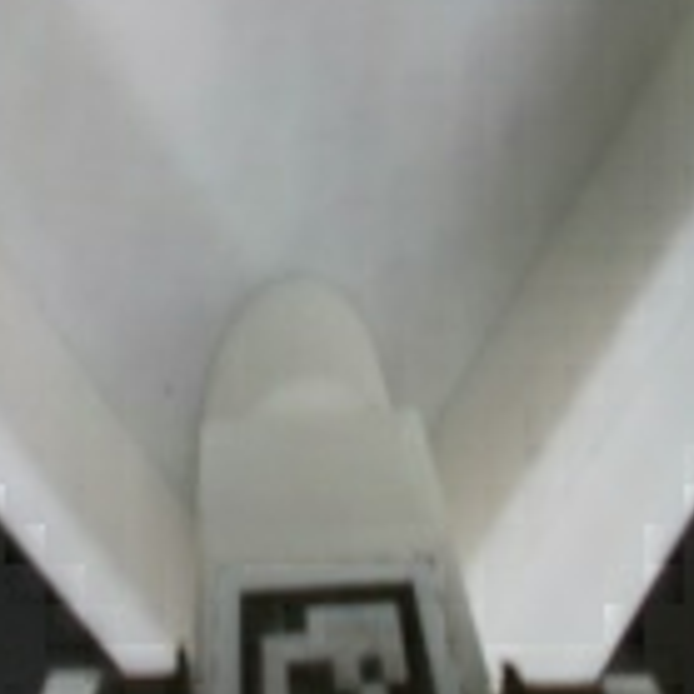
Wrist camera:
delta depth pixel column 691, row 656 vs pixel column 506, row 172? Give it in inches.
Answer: 1.1
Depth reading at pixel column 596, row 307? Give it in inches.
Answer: 4.8
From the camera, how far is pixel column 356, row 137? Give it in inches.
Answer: 5.3
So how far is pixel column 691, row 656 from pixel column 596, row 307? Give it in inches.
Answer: 2.7
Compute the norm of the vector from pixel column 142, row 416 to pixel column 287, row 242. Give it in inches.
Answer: 1.2
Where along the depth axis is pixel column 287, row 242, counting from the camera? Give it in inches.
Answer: 5.3
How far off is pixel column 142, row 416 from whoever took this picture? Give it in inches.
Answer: 5.3
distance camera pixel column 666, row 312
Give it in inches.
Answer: 4.8
